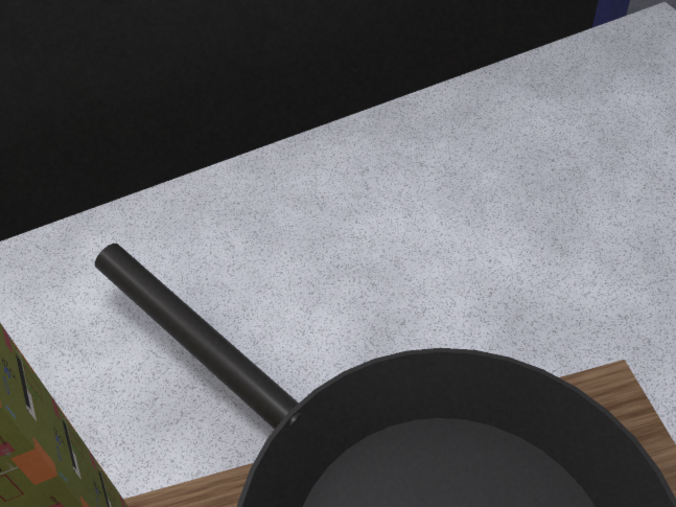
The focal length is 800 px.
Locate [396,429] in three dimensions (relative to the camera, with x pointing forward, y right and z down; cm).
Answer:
(50.7, 3.7, 11.2)

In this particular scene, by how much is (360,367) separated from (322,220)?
0.169 meters

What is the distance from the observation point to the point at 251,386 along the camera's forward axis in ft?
1.576

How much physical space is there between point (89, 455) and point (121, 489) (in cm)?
9.0

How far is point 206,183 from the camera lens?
2.157ft

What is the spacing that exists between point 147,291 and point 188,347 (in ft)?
0.151

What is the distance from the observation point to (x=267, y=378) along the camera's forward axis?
0.486m

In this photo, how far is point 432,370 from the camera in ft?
1.634

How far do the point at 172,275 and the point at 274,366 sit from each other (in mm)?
115

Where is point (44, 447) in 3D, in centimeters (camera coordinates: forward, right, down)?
(31.9, -12.0, 7.9)

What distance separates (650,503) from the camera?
17.35 inches

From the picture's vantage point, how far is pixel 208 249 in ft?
2.013

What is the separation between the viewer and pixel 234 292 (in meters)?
0.587

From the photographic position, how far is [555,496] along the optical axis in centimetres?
47.6

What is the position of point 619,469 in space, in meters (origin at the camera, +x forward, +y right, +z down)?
(0.459, 0.159, 0.123)

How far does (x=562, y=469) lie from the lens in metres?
0.486
